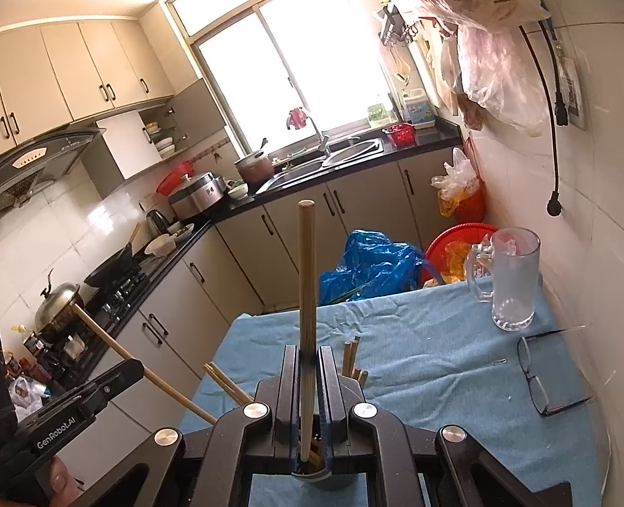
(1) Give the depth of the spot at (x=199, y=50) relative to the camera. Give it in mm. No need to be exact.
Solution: 1624mm
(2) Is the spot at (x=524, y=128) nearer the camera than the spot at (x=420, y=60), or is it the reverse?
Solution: The spot at (x=524, y=128)
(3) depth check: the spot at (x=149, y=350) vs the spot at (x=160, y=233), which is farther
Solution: The spot at (x=160, y=233)
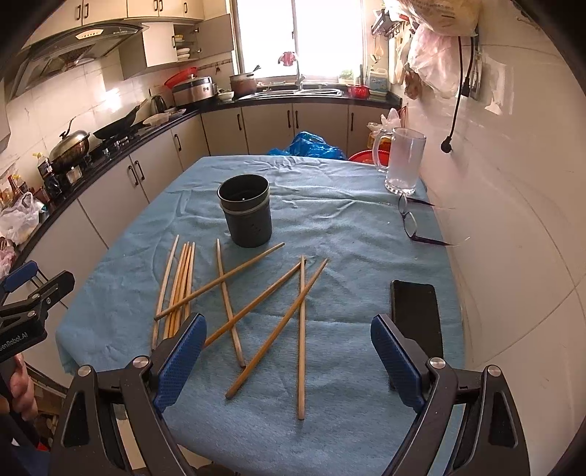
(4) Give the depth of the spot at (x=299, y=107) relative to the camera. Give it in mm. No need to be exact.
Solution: 1264mm
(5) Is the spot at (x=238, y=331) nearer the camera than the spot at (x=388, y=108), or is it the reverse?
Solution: The spot at (x=238, y=331)
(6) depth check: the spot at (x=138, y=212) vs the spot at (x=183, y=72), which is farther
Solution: The spot at (x=183, y=72)
